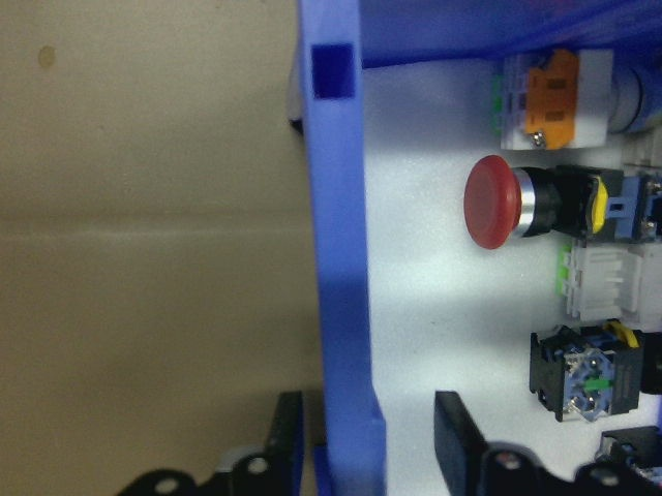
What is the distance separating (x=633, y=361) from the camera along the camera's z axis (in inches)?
8.35

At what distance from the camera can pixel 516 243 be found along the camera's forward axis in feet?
0.750

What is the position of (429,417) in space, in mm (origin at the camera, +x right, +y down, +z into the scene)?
(49, 89, 248)

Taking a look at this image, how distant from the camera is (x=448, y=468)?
0.144m

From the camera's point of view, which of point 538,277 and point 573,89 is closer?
point 573,89

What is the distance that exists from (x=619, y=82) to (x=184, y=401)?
0.249 meters

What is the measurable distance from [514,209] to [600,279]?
6.1 cm

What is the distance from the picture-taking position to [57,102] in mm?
215

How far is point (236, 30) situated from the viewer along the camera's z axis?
0.707 ft

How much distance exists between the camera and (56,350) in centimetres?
23.9

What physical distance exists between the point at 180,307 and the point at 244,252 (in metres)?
0.043

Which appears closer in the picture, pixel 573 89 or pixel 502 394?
pixel 573 89

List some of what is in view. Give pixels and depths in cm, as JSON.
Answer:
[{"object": "red button", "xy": [491, 203], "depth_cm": 19.2}]

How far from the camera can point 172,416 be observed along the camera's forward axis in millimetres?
253

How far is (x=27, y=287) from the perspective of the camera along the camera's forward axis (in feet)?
0.759

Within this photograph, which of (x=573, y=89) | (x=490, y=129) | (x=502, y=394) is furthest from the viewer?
(x=502, y=394)

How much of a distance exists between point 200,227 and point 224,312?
4.5cm

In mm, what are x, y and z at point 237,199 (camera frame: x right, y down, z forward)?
(-47, -23, 232)
